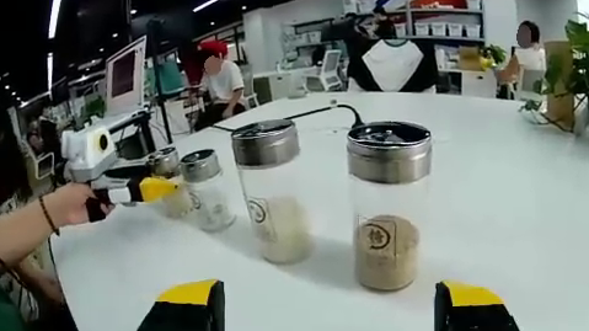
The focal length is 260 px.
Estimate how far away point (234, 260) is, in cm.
23.3
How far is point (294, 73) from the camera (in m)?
3.463
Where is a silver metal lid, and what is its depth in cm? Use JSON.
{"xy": [387, 150], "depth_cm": 13.7}
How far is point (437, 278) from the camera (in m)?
0.189
